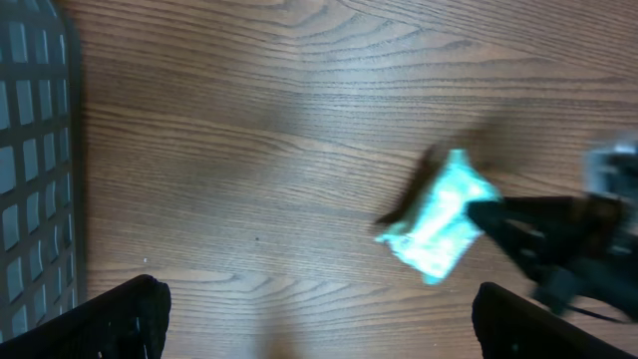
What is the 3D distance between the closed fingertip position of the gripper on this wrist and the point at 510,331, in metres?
0.051

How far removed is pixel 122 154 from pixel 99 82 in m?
0.066

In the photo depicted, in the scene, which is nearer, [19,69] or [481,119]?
[19,69]

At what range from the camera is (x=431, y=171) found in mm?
350

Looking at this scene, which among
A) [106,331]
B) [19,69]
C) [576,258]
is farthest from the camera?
[576,258]

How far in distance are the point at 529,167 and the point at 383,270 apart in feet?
0.671

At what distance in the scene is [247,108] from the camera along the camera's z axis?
307 millimetres

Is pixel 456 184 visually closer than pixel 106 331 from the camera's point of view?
No

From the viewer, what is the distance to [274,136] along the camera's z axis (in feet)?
1.043

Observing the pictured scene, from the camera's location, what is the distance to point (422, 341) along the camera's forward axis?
16.55 inches

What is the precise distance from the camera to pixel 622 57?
341mm

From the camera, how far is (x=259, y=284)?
36.5 centimetres

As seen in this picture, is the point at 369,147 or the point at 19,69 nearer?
the point at 19,69

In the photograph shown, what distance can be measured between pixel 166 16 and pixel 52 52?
0.093 m

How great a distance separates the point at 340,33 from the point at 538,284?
270 mm

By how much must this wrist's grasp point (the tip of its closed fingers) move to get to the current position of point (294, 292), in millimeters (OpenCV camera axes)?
(-28, 96, 278)

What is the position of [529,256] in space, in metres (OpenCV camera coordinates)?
(0.174, 0.063, 0.266)

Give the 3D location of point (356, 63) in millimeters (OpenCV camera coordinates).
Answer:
(35, -111, 308)

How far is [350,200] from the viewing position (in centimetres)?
34.9

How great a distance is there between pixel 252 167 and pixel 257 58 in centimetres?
10.3

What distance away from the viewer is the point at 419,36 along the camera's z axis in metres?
0.308

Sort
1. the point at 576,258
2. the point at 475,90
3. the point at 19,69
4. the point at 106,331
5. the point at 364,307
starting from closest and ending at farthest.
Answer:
the point at 106,331, the point at 19,69, the point at 576,258, the point at 475,90, the point at 364,307

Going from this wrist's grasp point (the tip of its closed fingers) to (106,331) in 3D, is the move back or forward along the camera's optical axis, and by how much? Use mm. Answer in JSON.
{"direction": "back", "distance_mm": 23}

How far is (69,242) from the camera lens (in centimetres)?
27.3

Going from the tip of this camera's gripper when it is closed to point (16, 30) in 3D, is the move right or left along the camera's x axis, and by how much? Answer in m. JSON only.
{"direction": "left", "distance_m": 0.172}

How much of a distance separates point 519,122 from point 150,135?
37.9cm

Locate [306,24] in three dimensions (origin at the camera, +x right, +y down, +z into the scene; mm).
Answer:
(-12, -141, 292)
